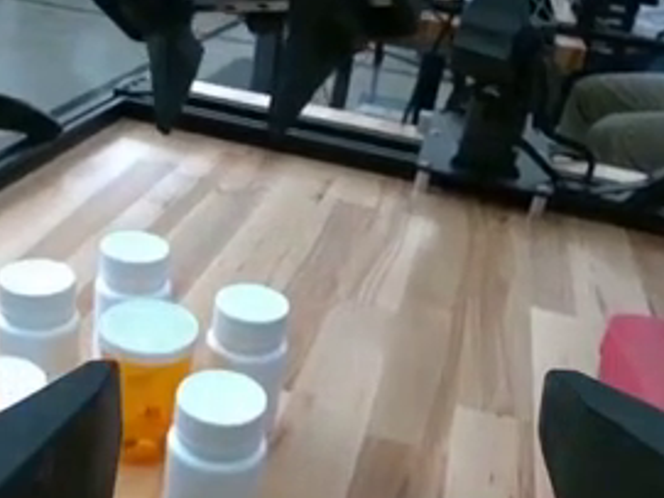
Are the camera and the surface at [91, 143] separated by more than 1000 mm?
No
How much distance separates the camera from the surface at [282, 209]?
66.3 cm
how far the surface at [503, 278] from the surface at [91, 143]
39.5 cm
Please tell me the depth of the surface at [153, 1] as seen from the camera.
43.7 cm
